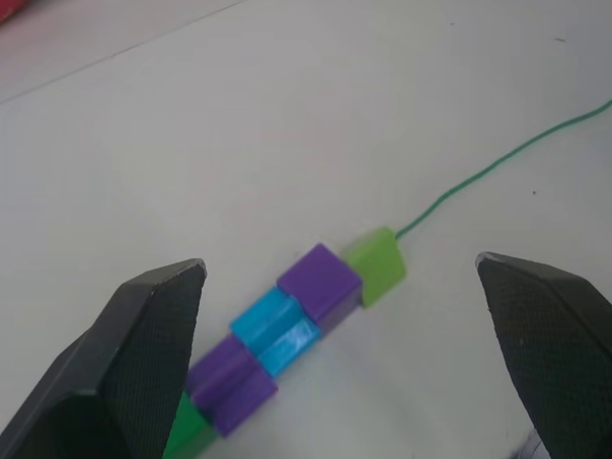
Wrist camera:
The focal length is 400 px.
Along the camera's viewing axis, the point at (568, 387) is 6.7 cm out.
The camera depth at the point at (336, 414) is 17.1 cm.
A string stretched from the point at (568, 387) to the point at (116, 349) would measure 7.5 cm.
Measured from the camera, the point at (328, 269) is 17.8 cm away.
The camera is separated from the point at (530, 322) by 7.8 cm.
The range from the camera to the point at (116, 349) is 6.0 cm.
The point at (578, 318) is at a depth of 6.7 cm.
The distance between the lens and the point at (605, 351) is 6.0 cm.
